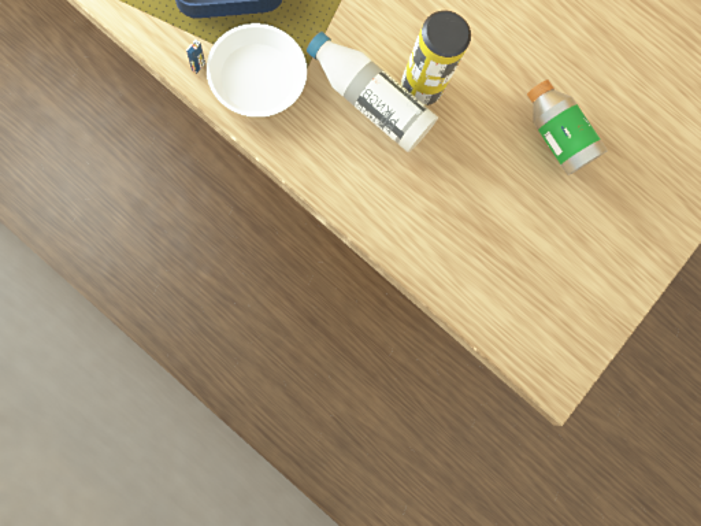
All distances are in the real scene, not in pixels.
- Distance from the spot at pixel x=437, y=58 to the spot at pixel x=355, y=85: 11 cm
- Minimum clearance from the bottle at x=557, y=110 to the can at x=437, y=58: 10 cm
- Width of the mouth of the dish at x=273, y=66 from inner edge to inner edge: 11 cm
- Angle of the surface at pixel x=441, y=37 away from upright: 90 deg
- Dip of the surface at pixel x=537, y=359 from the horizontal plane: 0 deg
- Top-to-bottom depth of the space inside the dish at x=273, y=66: 2 cm
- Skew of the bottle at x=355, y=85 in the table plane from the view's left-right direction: 41 deg
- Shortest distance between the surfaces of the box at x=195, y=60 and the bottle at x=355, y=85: 12 cm
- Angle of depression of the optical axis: 78 deg
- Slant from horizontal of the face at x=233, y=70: 0 deg
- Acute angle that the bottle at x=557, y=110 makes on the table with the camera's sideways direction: 59 deg
